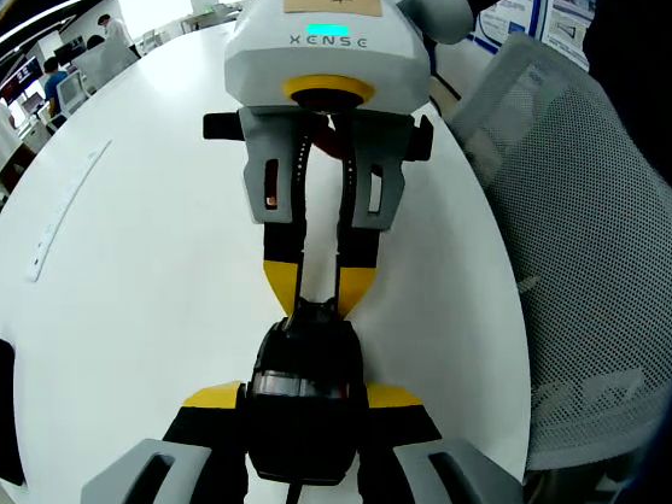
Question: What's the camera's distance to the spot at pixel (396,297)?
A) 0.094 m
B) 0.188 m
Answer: B) 0.188 m

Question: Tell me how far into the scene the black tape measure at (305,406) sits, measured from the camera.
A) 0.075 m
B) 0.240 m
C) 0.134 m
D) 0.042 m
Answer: A) 0.075 m

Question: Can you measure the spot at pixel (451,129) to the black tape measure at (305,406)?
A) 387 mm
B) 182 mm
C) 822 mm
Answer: A) 387 mm

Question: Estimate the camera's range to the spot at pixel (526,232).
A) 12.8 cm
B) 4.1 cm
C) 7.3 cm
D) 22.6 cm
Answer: D) 22.6 cm

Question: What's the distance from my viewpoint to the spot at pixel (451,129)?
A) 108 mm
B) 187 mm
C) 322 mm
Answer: C) 322 mm

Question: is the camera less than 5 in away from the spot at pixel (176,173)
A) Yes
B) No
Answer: B) No

